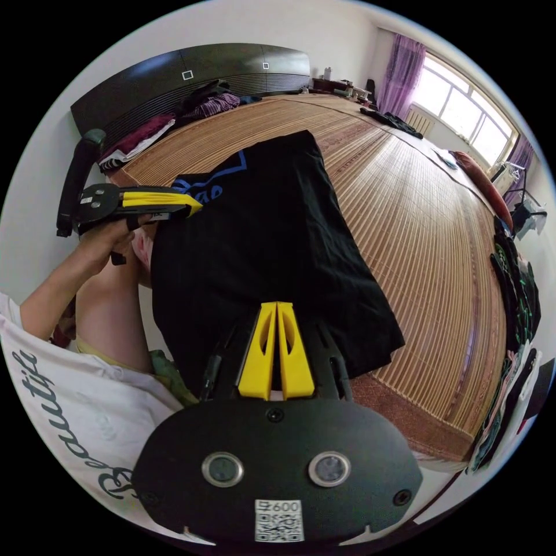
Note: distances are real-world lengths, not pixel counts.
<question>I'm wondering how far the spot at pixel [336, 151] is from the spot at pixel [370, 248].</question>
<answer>383 mm</answer>
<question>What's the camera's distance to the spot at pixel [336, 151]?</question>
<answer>404 mm</answer>
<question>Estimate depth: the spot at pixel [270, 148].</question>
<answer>267 mm</answer>
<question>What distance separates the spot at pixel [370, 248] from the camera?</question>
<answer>277 mm</answer>
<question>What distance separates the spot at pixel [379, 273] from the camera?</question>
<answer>258 mm</answer>
